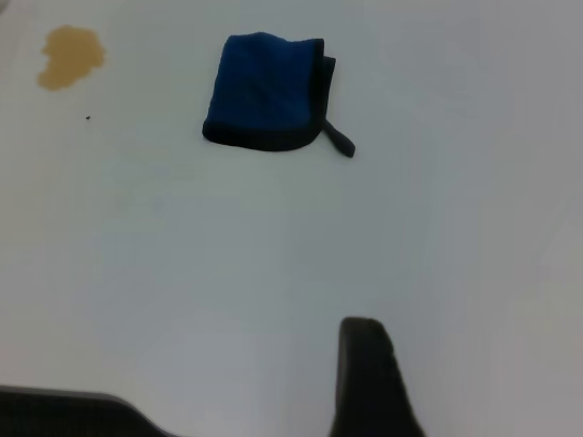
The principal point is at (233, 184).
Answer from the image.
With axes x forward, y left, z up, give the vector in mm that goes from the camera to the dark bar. [462, 161, -158]
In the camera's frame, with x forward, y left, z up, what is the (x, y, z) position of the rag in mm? [585, -29, 83]
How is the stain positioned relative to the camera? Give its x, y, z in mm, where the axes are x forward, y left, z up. [636, 157, 124]
